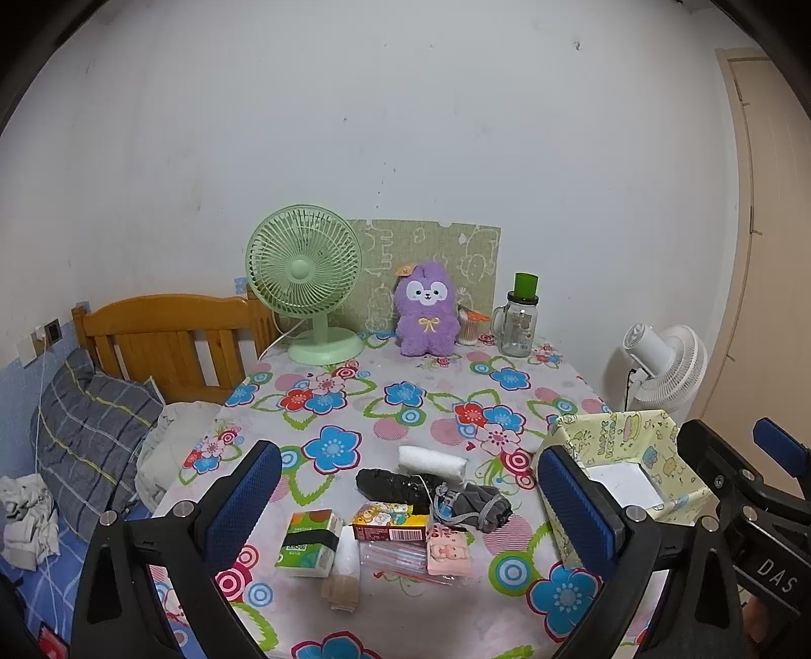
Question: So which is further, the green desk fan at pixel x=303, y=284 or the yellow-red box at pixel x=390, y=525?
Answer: the green desk fan

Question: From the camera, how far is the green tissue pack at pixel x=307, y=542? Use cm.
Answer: 24.3cm

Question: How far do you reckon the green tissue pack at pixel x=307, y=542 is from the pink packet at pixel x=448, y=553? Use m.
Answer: 0.132m

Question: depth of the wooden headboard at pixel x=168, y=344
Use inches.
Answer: 29.6in

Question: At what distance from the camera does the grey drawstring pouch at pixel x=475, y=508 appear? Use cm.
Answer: 29.8cm

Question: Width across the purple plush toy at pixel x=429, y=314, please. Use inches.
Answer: 5.4in

